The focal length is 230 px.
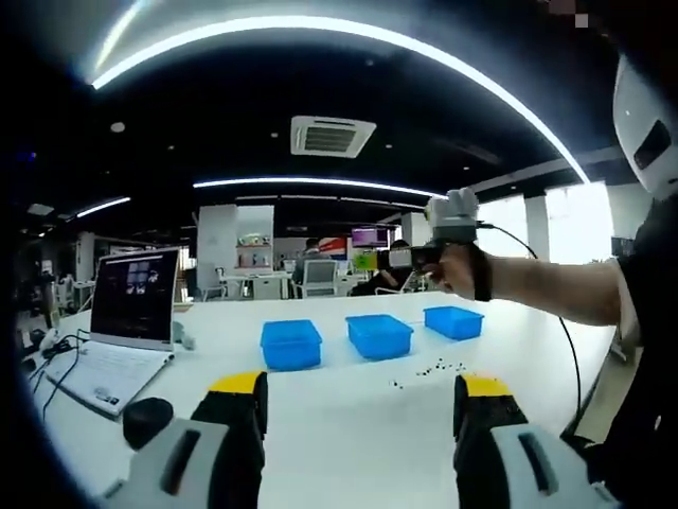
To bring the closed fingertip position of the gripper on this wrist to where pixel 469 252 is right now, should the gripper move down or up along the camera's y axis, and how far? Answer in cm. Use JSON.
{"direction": "up", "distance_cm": 7.7}

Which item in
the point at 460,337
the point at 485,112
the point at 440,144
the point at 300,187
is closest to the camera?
the point at 460,337

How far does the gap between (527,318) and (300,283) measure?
261.8cm

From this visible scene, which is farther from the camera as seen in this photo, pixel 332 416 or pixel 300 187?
pixel 300 187

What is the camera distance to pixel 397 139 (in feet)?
8.086

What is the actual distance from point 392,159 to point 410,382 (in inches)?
132.28

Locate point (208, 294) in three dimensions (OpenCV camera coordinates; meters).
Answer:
(-1.815, 0.252, 2.337)

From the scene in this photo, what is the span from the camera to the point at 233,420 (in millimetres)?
61

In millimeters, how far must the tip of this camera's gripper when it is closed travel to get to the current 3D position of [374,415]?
191

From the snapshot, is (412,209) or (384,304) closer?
(384,304)

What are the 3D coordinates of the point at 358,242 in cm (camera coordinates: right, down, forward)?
(7.2, -52.5, 369.8)

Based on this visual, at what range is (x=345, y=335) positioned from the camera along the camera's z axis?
1.956ft

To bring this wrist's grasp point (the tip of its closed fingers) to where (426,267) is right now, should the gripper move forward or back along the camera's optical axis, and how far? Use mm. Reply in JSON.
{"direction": "forward", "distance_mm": 158}

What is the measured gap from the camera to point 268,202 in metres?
4.492

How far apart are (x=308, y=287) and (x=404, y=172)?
2476 mm

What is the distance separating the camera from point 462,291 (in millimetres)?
282

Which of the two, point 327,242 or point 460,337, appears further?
point 327,242

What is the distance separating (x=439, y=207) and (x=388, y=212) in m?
4.914

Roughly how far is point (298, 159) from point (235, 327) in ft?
10.070

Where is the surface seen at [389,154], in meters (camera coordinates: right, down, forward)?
(0.507, -1.731, 2.878)

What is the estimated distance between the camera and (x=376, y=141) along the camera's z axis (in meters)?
2.555

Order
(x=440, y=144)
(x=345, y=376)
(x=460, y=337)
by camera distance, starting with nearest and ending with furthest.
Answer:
1. (x=345, y=376)
2. (x=460, y=337)
3. (x=440, y=144)

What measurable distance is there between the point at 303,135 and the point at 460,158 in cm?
228.3

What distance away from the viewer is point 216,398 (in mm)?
72

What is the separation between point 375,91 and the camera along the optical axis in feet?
5.230

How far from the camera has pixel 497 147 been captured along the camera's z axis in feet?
7.448

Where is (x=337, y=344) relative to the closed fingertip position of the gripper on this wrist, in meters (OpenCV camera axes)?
(-0.039, 0.122, 0.406)
